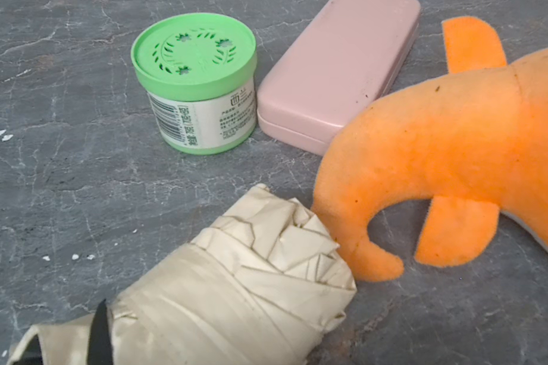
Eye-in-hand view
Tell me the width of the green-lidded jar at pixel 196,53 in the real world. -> 57mm.
